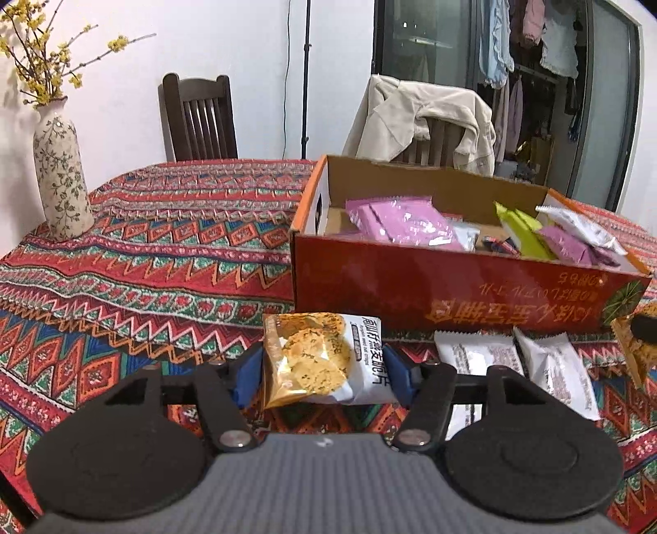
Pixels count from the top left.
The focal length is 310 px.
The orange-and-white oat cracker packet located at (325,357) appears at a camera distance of 135 mm.
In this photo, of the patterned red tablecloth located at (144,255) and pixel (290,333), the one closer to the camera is pixel (290,333).
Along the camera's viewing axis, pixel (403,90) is 952 mm out.
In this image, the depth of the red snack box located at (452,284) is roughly 176 mm.
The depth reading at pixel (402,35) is 1462 mm.
